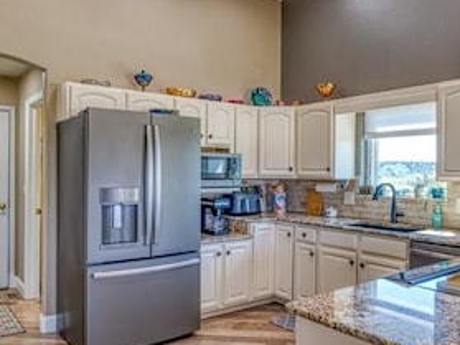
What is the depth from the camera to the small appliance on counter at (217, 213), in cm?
424.6
